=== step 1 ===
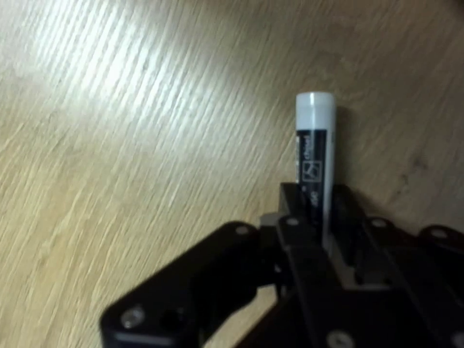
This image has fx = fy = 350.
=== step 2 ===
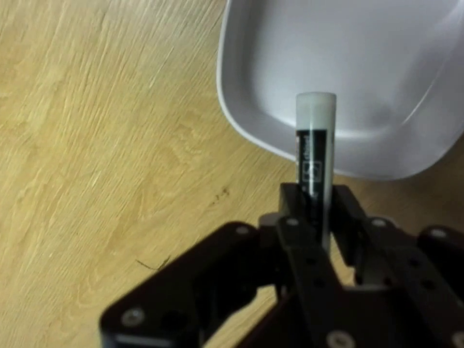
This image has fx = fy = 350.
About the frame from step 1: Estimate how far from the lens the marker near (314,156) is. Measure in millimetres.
approximately 158 mm
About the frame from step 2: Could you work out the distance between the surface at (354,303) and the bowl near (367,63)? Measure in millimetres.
approximately 240 mm
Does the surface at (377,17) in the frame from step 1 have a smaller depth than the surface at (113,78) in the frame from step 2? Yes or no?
yes
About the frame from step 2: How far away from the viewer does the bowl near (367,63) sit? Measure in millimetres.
approximately 279 mm
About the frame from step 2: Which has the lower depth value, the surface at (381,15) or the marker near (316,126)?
the marker near (316,126)
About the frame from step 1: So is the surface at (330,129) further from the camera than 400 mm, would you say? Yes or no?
no
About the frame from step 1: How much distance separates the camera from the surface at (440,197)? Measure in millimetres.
approximately 183 mm
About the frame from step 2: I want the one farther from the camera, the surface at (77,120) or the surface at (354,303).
the surface at (77,120)
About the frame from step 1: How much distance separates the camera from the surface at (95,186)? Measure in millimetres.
approximately 212 mm
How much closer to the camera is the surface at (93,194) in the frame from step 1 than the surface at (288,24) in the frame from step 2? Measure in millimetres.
62 mm
